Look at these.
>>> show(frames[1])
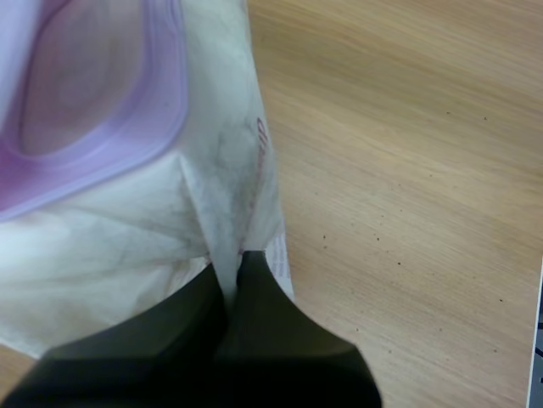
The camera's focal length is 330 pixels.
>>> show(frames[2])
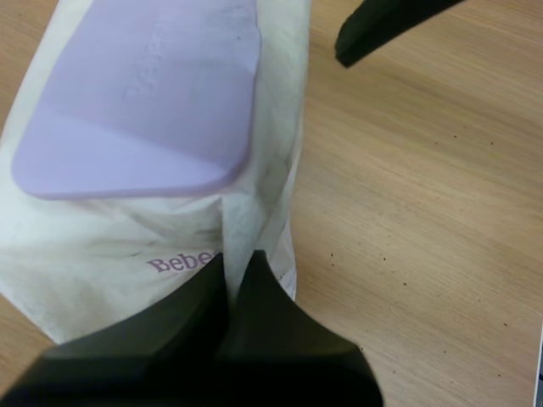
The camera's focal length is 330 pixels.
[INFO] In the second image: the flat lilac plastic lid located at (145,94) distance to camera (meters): 0.106
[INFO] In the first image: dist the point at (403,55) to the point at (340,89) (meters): 0.060
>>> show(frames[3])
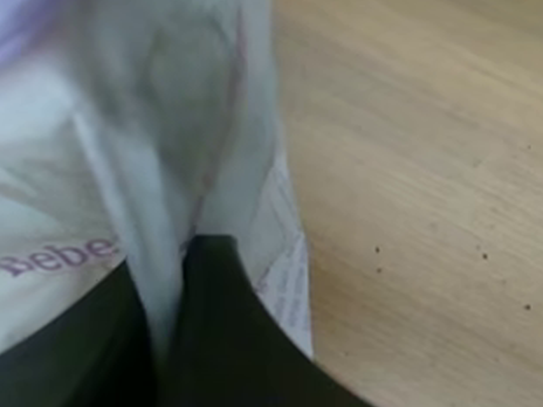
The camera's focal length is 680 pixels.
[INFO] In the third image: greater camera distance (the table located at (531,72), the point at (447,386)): table located at (531,72)
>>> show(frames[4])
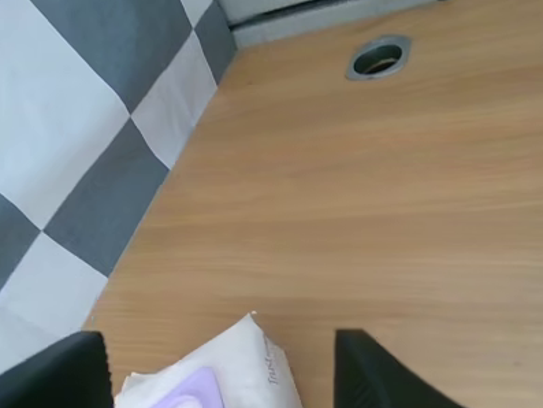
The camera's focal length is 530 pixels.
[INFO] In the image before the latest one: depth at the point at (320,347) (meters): 0.164
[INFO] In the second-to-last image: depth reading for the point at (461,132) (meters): 0.189
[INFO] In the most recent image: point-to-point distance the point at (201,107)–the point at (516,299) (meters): 0.454
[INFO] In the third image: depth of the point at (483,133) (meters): 0.189
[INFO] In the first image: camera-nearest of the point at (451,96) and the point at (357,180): point at (357,180)
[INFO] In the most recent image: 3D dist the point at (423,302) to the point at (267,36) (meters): 0.487
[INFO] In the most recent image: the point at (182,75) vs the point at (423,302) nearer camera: point at (423,302)
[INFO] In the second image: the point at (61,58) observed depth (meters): 0.120
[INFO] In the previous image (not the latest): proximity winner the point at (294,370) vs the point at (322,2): point at (294,370)
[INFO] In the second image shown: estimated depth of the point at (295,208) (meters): 0.181
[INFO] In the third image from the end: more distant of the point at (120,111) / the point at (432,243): point at (432,243)
